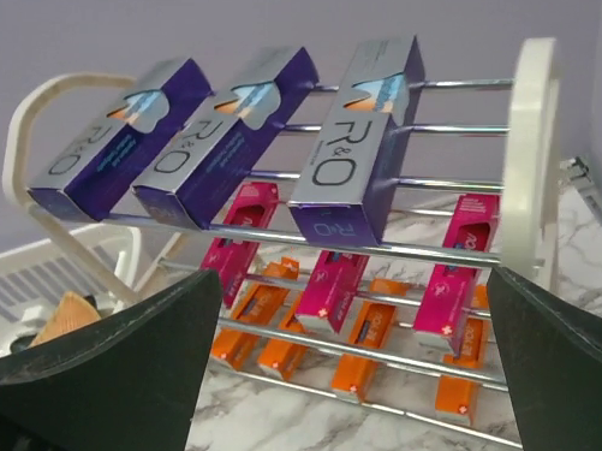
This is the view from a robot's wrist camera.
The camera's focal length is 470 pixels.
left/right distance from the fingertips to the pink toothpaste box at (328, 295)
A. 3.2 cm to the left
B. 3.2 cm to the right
A
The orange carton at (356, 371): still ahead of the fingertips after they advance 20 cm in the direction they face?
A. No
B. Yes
A
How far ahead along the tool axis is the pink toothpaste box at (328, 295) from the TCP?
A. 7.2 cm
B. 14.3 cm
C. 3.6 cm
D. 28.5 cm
B
